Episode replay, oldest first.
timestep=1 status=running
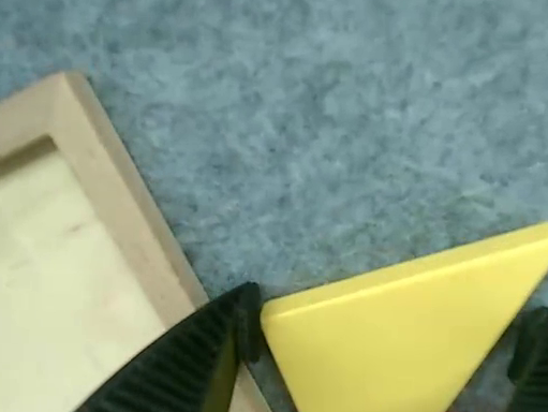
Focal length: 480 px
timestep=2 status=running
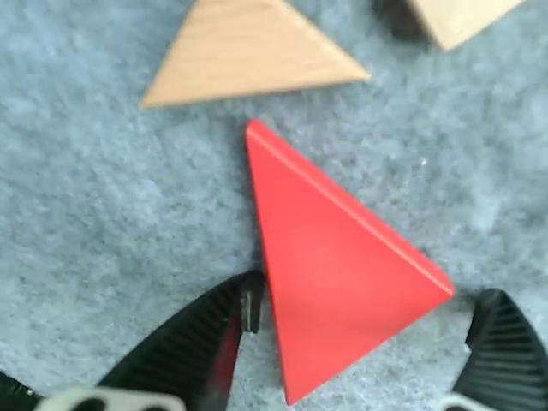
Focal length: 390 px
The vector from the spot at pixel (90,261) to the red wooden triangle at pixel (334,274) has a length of 7.2 cm.
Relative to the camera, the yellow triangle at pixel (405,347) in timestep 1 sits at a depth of 10.7 cm.
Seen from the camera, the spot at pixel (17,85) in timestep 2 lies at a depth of 8.9 cm.
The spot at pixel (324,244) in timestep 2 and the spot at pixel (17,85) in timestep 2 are 8.1 cm apart.
